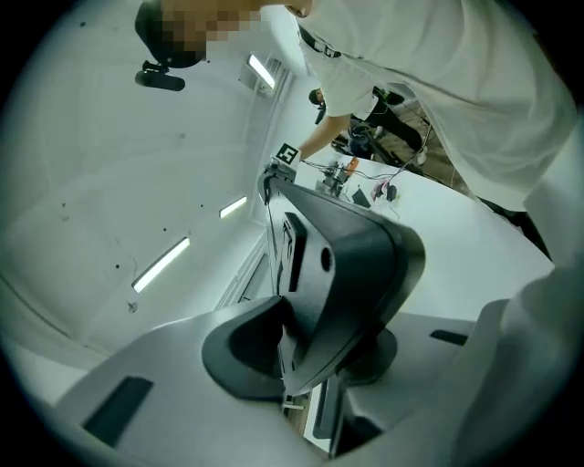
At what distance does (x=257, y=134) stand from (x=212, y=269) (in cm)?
418.0

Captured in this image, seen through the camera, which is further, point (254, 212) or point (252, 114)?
point (254, 212)

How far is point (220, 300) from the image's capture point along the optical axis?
257.0cm

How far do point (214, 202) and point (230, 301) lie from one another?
2588 millimetres

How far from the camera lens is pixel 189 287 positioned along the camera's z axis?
2.736 m

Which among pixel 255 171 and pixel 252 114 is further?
pixel 255 171

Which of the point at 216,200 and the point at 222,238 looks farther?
the point at 222,238

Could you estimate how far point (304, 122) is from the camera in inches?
133.18

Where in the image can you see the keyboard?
(356, 264)

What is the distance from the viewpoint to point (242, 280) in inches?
136.75

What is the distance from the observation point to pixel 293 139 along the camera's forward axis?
3682 millimetres

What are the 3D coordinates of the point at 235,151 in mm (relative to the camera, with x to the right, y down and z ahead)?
(-1605, -2193, 3322)

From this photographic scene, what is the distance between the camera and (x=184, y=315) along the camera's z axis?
7.310ft

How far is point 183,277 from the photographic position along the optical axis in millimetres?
2842

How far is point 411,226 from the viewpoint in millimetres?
540

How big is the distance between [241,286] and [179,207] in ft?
7.881

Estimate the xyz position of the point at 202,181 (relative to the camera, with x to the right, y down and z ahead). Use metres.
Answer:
(-2.055, -1.129, 2.648)

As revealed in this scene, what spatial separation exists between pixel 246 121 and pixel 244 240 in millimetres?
3659
